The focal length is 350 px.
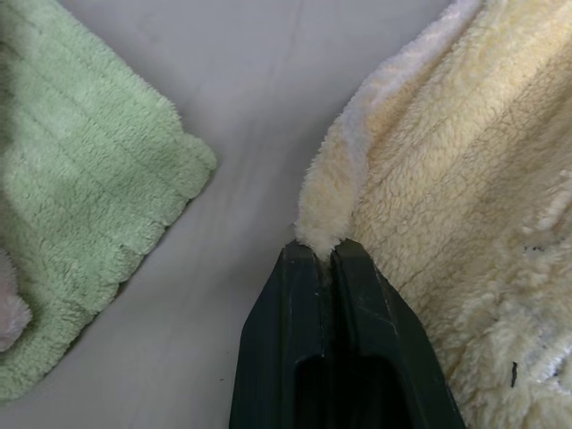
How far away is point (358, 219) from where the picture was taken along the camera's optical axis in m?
0.09

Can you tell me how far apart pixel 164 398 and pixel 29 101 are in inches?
3.99

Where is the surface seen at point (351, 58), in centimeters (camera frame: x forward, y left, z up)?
(11.4, -2.1, 5.1)

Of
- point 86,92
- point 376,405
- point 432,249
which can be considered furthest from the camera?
point 86,92

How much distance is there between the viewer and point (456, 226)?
0.296ft

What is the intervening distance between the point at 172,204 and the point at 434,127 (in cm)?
8.1

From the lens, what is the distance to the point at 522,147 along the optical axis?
9.5 cm

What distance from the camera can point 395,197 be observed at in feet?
0.31

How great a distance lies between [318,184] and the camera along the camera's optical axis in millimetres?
90

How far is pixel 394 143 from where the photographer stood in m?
0.10

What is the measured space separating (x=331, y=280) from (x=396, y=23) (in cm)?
8.4

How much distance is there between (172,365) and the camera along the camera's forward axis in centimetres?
10.2

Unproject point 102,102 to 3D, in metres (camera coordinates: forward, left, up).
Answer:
(0.108, 0.057, 0.035)

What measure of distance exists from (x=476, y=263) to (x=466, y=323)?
0.054 ft

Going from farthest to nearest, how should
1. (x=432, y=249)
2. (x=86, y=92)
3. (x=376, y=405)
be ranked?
1. (x=86, y=92)
2. (x=432, y=249)
3. (x=376, y=405)

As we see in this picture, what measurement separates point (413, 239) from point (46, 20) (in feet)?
0.46

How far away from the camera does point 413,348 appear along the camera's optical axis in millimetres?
61

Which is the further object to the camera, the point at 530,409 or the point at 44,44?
the point at 44,44

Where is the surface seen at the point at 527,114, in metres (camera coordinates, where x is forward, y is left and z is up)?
(0.097, -0.067, 0.028)

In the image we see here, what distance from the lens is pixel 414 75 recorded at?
9.8 cm

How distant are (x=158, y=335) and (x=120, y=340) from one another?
0.045 feet

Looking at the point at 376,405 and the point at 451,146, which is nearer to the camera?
the point at 376,405

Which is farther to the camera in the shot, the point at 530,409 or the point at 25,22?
the point at 25,22
